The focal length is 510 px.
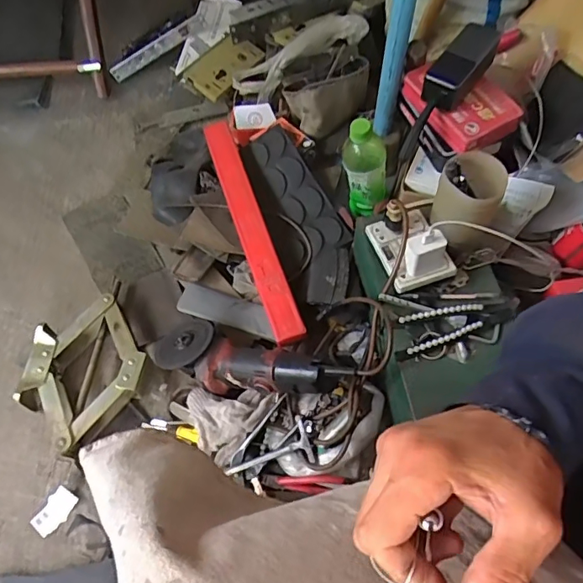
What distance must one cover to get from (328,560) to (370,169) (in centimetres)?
53.2

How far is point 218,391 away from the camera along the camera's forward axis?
0.725 m

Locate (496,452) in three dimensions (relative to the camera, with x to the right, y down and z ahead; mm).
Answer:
(102, 80, 253)

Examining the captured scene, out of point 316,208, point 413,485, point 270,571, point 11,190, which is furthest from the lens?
point 11,190

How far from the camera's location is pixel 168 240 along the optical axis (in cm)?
85.4

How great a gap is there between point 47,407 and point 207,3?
744 mm

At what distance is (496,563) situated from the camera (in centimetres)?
22.6

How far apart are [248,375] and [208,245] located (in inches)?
8.97

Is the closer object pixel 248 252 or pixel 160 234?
pixel 248 252

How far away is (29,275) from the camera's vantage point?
0.840 metres

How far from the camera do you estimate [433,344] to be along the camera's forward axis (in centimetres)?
61.6

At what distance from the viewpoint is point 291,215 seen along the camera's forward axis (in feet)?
2.635

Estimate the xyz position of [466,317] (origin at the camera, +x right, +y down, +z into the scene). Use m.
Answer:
(0.214, 0.032, 0.621)

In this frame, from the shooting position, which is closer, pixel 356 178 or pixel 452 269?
pixel 452 269

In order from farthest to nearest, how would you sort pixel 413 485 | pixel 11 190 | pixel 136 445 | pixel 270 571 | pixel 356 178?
pixel 11 190
pixel 356 178
pixel 136 445
pixel 270 571
pixel 413 485

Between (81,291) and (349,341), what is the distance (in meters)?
0.437

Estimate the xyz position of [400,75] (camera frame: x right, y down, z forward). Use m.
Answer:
(0.143, -0.285, 0.669)

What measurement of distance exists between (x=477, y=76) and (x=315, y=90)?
24.5 centimetres

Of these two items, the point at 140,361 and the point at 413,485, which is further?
the point at 140,361

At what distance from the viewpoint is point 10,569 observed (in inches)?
25.38

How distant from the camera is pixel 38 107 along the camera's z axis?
0.954 meters

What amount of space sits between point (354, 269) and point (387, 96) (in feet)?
0.818

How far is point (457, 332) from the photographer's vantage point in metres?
0.619
